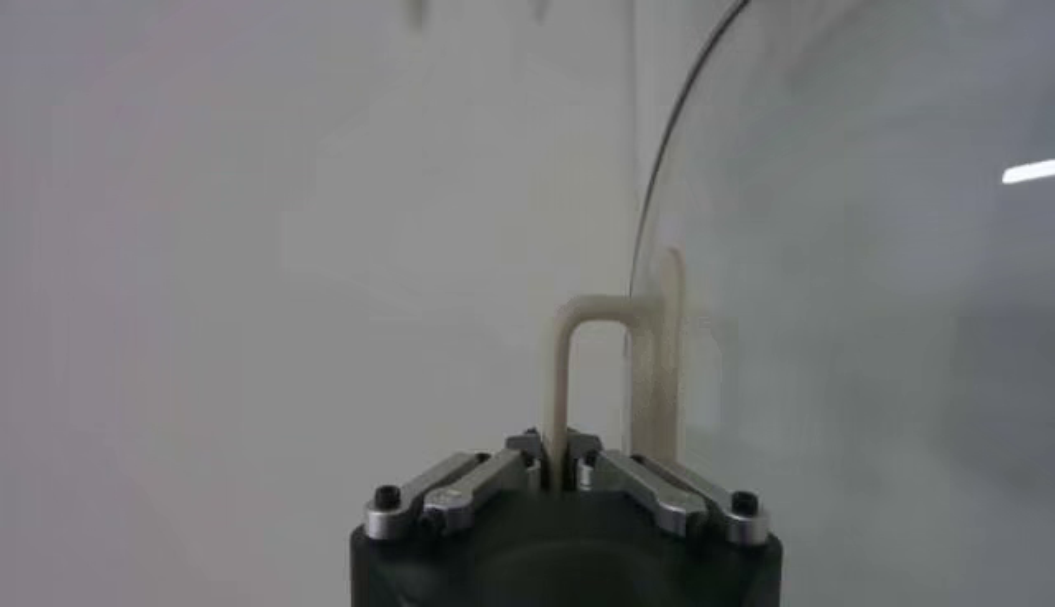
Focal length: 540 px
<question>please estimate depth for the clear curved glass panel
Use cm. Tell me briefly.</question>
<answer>23.9 cm or so.</answer>
